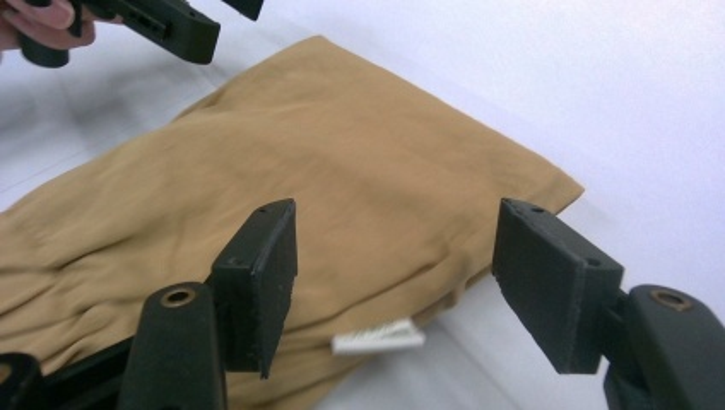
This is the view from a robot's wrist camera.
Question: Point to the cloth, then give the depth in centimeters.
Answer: (342, 171), 15 cm

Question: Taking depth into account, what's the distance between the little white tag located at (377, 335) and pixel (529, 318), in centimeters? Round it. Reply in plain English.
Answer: The distance is about 5 cm.

